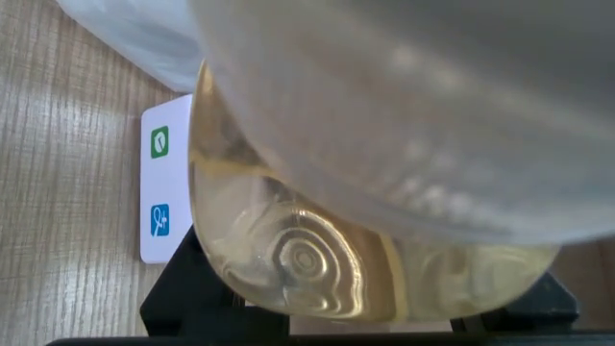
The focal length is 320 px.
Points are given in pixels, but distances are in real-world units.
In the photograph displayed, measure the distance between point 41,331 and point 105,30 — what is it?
0.174 m

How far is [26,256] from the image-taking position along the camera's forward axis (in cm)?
16.1

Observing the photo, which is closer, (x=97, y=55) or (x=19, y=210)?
(x=19, y=210)

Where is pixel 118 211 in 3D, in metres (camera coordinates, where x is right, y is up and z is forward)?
(-0.121, -0.026, 0.200)

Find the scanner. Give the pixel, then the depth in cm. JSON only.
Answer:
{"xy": [163, 192], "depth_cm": 19.5}

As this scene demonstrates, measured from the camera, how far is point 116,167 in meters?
0.203

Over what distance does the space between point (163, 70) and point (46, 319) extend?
0.161 meters

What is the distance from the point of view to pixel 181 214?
18.6 cm

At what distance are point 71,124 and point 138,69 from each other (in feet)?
0.205

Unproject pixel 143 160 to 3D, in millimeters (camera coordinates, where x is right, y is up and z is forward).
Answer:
(-108, 7, 208)

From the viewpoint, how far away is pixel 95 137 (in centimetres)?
19.5

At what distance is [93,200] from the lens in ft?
0.621

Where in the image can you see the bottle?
(384,192)

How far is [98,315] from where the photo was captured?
183 mm

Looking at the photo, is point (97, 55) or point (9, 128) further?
point (97, 55)

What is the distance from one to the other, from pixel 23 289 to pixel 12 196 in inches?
1.91

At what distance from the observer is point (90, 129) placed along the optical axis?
193 mm

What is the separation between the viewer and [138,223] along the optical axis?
210 mm
